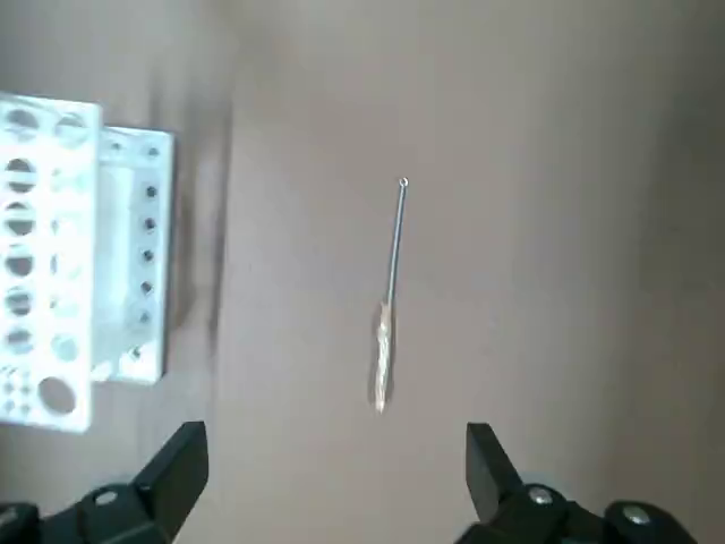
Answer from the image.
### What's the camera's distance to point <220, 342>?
Around 389 millimetres.

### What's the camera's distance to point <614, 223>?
Around 348 millimetres.

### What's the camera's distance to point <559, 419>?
Around 371 millimetres.

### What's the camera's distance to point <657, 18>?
Around 328 millimetres.

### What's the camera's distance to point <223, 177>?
Around 370 millimetres.

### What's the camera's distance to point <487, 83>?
Around 343 millimetres.

